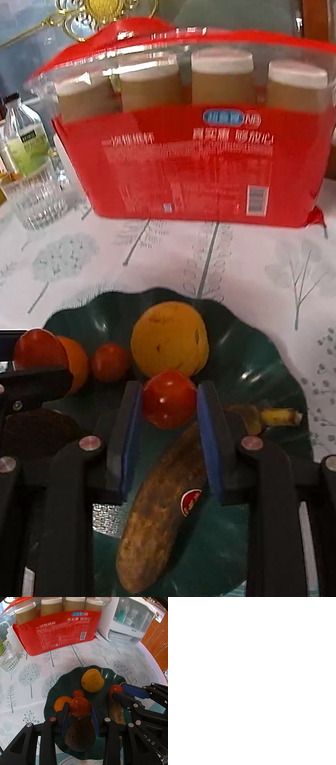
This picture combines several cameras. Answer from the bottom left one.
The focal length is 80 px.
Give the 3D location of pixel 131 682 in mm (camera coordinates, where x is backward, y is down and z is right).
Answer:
(-246, 4, 168)

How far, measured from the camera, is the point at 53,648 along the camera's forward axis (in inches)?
10.10

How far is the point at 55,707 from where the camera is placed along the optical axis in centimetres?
14.9

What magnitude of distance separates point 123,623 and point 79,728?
38.2cm

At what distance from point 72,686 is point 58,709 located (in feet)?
0.234

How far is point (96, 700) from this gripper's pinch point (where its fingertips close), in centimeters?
7.8

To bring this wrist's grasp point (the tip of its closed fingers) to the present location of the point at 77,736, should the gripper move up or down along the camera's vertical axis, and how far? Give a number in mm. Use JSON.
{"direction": "down", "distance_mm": 54}

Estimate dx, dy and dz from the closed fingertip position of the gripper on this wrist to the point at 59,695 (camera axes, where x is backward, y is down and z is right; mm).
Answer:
(-50, -6, -50)

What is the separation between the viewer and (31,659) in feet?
0.778

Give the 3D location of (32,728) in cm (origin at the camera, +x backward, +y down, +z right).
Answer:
(-5.6, 4.6, -5.0)

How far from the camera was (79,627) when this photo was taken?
217 millimetres

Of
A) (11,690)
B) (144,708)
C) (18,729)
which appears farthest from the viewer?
(11,690)

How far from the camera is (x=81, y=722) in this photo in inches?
5.15

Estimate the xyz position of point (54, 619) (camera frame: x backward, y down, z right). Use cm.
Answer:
(-15.1, -16.5, -7.4)

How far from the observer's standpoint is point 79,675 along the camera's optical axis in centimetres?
20.7

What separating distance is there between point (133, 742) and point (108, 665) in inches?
9.76

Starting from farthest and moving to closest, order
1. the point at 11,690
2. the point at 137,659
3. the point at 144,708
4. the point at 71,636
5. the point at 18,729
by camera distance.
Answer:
the point at 137,659 > the point at 71,636 > the point at 11,690 > the point at 18,729 > the point at 144,708

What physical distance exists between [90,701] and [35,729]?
14.8 centimetres

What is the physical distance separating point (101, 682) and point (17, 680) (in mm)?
256

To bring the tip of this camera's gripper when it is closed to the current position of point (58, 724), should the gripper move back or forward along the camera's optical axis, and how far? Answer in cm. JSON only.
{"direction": "back", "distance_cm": 5.9}

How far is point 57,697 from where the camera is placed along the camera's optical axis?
17.5 centimetres

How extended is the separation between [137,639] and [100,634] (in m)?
0.215

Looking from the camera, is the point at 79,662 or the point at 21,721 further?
the point at 79,662

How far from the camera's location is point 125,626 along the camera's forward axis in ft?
0.769

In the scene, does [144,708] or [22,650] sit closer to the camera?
[144,708]

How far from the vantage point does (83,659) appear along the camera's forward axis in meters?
0.259

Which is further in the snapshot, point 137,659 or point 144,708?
point 137,659
